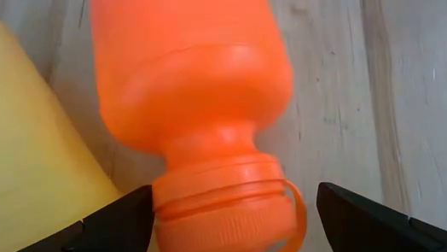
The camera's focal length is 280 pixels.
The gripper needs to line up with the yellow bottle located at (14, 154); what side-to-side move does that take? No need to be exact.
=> Left: 0.08 m
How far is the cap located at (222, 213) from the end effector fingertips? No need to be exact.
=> 0.03 m
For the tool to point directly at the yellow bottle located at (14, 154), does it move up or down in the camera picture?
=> Up
